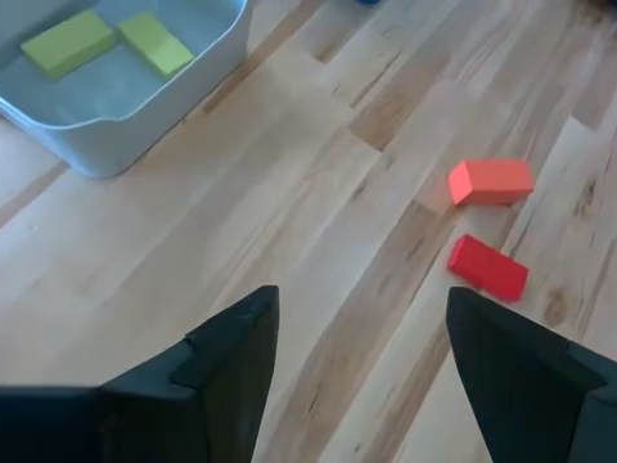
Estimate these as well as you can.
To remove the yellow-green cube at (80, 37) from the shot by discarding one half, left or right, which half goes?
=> Left.
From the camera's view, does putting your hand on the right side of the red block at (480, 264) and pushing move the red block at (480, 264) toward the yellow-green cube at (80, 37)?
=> Yes.
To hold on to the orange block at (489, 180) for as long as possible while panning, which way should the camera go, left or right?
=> Right.
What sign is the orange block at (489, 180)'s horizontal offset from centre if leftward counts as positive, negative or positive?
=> Negative.
